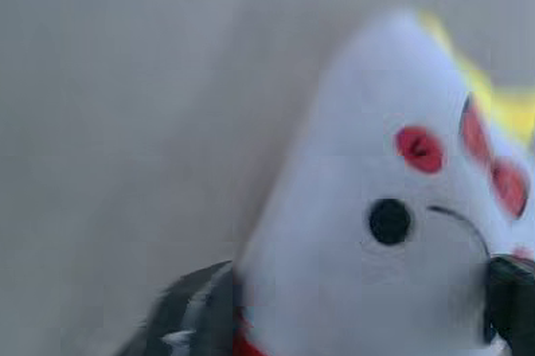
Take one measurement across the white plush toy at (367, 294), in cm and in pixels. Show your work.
Real size ≈ 5.4 cm
Edge pixels: (251, 239), (496, 355)
Size in pixels = √((496 − 251)² + (355 − 239)²) = 271 px
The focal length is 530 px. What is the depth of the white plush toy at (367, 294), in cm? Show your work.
Distance from the camera = focal length × real size ÷ size in pixels = 530 × 5.4 ÷ 271 = 10.6 cm
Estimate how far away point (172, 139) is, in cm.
13.1
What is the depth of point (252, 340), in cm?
9.5
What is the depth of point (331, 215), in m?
0.099
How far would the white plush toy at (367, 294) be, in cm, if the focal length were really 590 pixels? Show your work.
Distance from the camera = focal length × real size ÷ size in pixels = 590 × 5.4 ÷ 271 = 11.8 cm
